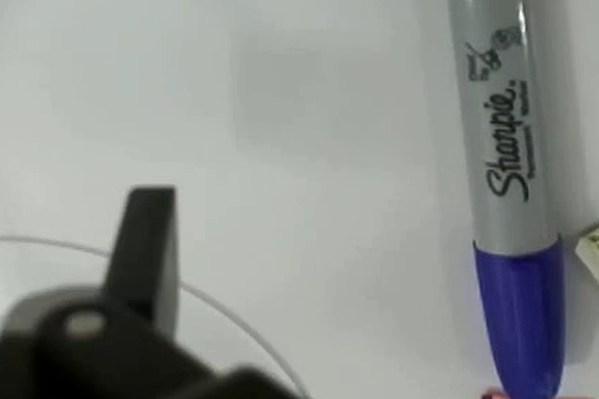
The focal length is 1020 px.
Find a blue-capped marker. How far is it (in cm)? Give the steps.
Location: (517, 250)
Endpoints: (468, 163), (543, 155)
Size in pixels = sqrt((543 - 468)^2 + (163 - 155)^2) = 75 px
Physical size: about 1.9 cm
Depth = focal length * physical size / size in pixels = 1020 * 1.9 / 75 = 25.8 cm
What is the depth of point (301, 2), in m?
0.258
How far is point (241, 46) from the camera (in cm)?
26.4
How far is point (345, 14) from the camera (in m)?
0.258
